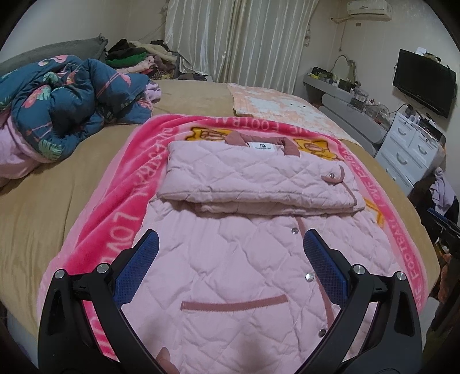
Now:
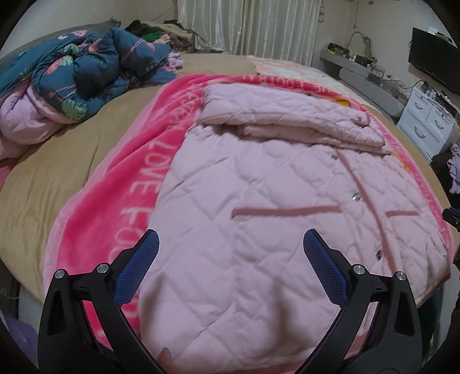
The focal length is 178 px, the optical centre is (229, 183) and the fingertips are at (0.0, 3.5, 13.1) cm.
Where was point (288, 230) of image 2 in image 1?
[228, 324]
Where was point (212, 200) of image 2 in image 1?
[165, 292]
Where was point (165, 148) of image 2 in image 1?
[129, 220]
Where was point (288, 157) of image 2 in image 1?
[243, 239]
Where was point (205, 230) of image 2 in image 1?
[159, 318]
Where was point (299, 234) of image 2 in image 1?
[236, 328]
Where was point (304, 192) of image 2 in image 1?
[251, 283]
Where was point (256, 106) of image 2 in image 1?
[215, 180]
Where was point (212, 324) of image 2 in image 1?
out of view
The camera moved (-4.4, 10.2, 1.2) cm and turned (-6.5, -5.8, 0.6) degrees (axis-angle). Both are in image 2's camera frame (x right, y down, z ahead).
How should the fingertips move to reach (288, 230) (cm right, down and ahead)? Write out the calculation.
Match in image 1: (228, 324)
Lens distortion: too large to triangulate
Estimated depth ≈ 17.1 cm
Right of the camera ≈ 6.1 cm
Down from the camera ≈ 4.8 cm
From the fingertips = (right, down, depth) - fingertips = (6.1, 4.8, 17.1) - (0.0, 3.5, 13.1) = (6.1, 1.3, 4.0) cm
Would the fingertips close on that exact spot? no
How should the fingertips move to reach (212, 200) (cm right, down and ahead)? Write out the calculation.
Match in image 1: (165, 292)
Lens distortion: too large to triangulate
Estimated depth ≈ 20.1 cm
Right of the camera = (x - centre x) * depth / focal length = (212 - 229) * 20.1 / 178 = -1.9 cm
Down from the camera = (y - centre y) * depth / focal length = (200 - 183) * 20.1 / 178 = 1.9 cm
From the fingertips = (right, down, depth) - fingertips = (-1.9, 1.9, 20.1) - (0.0, 3.5, 13.1) = (-1.9, -1.6, 7.0) cm
Would the fingertips close on that exact spot? no
